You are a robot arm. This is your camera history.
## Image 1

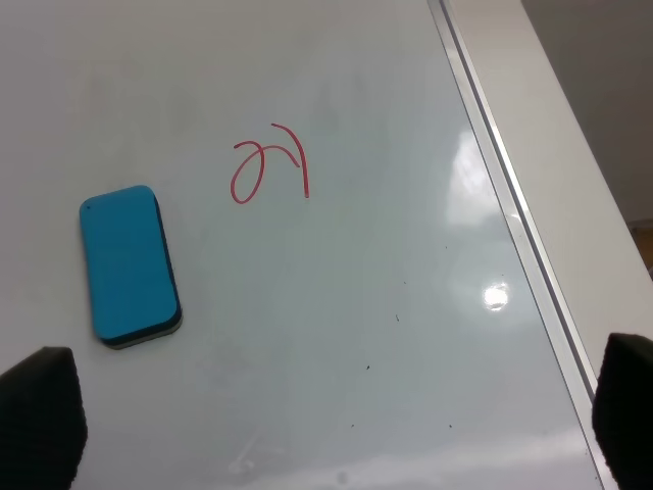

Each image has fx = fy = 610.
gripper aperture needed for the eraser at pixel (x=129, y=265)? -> That'd be about 5.2 centimeters.
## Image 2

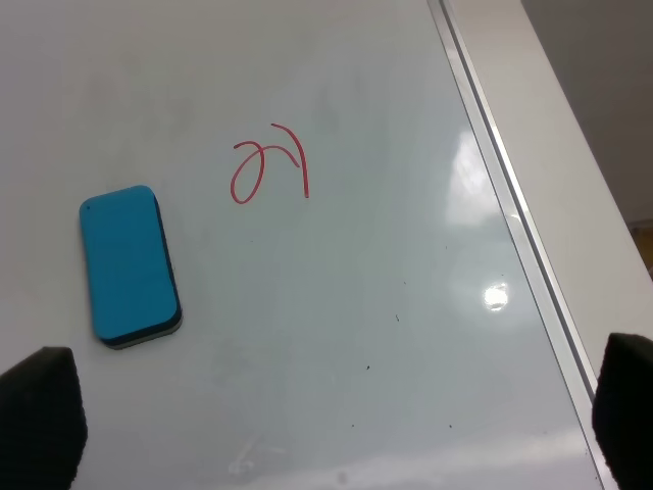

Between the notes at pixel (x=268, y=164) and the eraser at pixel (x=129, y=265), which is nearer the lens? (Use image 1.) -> The closer one is the eraser.
